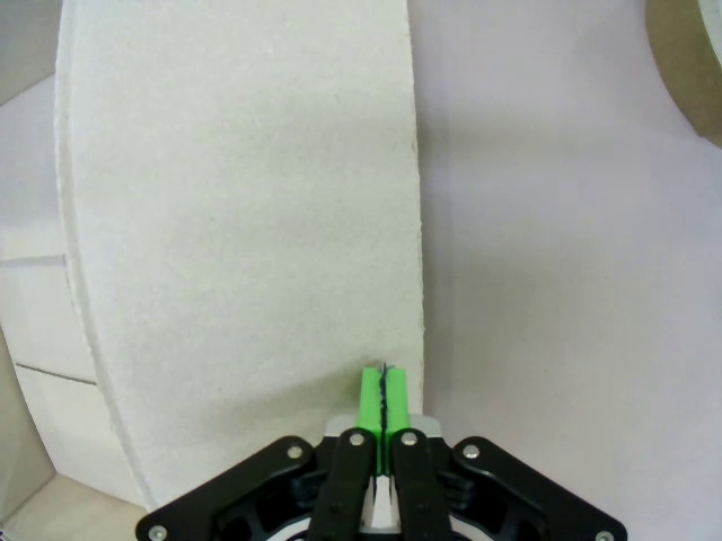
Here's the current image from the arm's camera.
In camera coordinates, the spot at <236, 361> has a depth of 13 centimetres.
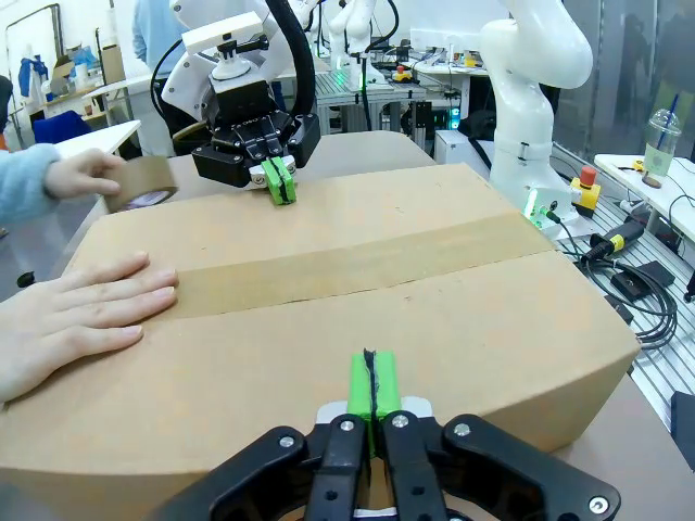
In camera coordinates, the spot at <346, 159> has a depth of 67 centimetres.
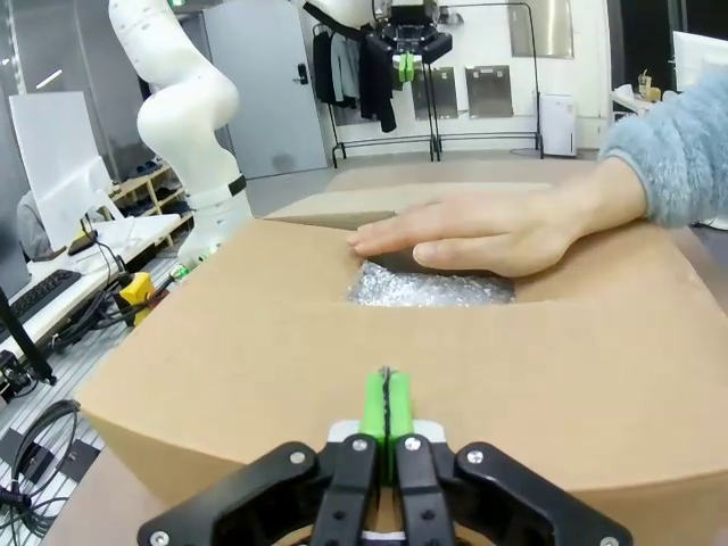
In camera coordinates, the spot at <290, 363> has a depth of 18 centimetres.
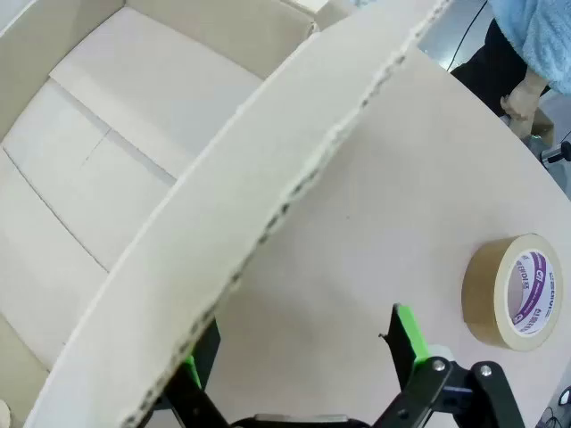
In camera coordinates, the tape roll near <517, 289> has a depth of 28 centimetres.
